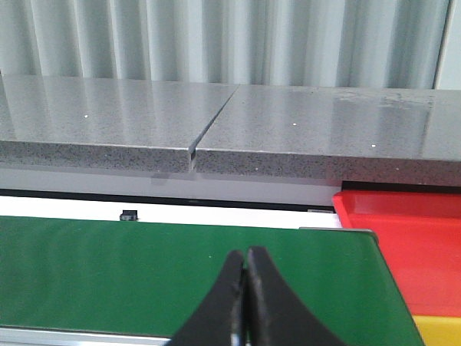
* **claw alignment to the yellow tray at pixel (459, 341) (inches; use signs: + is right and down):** 7, 7
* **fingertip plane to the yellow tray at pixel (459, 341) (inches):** 6
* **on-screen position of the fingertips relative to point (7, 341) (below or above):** above
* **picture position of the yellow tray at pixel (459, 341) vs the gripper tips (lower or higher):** lower
